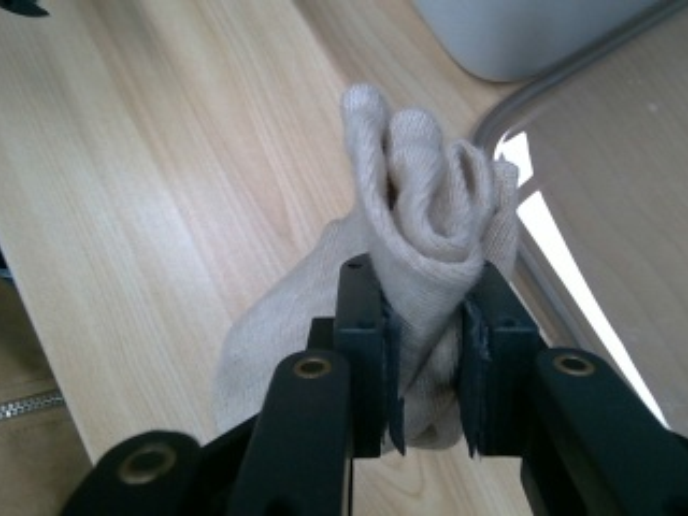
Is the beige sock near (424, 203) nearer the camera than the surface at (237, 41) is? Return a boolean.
true
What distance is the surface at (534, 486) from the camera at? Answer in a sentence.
In camera coordinates, the surface at (534, 486) has a depth of 6.9 cm.
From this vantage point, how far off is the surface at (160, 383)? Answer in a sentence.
The distance between the lens and the surface at (160, 383) is 20.8 cm.
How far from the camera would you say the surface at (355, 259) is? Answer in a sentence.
The camera is separated from the surface at (355, 259) by 9.8 cm.
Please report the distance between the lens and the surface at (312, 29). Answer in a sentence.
Seen from the camera, the surface at (312, 29) lies at a depth of 21.9 cm.
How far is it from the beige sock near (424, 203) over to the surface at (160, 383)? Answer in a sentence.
The estimated distance from the surface at (160, 383) to the beige sock near (424, 203) is 17.0 cm.
